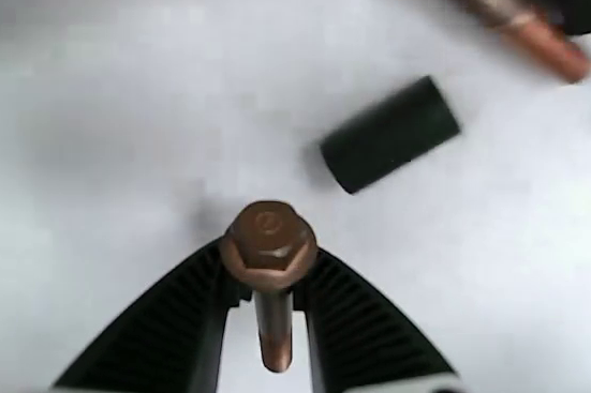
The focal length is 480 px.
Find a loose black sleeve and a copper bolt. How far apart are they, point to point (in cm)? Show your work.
Loose black sleeve: pixel (389, 134), depth: about 12.6 cm
Copper bolt: pixel (270, 253), depth: about 10.0 cm
Offset across the image: about 4.0 cm
Depth offset = 12.6 - 10.0 = 2.6 cm
Straight-line distance = sqrt(offset across the image^2 + depth offset^2) = sqrt(4.0^2 + 2.6^2) = 4.8 cm
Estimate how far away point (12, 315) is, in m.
0.172
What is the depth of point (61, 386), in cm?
8.0
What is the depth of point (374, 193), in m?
0.141
